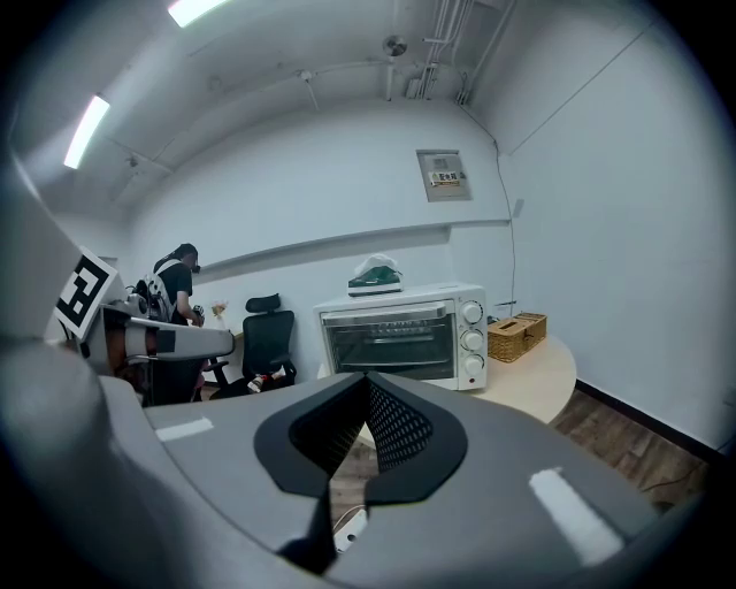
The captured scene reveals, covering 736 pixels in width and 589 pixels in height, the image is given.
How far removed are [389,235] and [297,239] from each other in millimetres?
792

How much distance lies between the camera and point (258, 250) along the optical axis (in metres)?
1.383

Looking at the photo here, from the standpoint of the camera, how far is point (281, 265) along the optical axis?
1.508 meters

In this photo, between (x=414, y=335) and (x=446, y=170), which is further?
(x=446, y=170)

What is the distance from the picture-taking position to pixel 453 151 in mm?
1329

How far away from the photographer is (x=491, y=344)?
1.644 feet

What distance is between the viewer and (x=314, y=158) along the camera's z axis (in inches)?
52.68

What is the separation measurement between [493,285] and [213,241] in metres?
2.770

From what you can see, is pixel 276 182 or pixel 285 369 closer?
pixel 285 369

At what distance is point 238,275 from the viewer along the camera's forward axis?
1515mm

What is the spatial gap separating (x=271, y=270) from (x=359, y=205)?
0.997 meters

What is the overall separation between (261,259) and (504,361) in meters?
1.881

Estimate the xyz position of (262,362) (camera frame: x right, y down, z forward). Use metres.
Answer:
(-0.885, 0.617, 1.255)

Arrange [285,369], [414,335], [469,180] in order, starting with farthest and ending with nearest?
[469,180], [285,369], [414,335]

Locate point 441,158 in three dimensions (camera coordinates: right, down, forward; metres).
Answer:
(0.677, -1.230, 1.337)

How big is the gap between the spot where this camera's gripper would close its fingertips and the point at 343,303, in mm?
328

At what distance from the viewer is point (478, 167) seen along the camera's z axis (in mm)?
1328

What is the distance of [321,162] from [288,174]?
0.326 metres

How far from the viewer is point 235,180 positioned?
1349mm

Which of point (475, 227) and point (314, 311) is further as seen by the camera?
point (475, 227)

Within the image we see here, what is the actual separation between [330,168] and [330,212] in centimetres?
43.0

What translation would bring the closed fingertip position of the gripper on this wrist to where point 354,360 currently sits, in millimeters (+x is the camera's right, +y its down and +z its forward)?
(-33, 148, 359)

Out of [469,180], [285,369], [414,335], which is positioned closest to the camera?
[414,335]

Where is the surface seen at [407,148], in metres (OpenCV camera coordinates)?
(0.359, -1.297, 1.333)

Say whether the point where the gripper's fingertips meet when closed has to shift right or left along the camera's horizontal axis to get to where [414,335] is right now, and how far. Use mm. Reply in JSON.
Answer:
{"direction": "right", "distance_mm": 122}

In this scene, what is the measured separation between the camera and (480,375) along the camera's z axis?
13.56 inches

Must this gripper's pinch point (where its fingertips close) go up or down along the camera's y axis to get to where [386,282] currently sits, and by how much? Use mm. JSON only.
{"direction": "up", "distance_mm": 71}
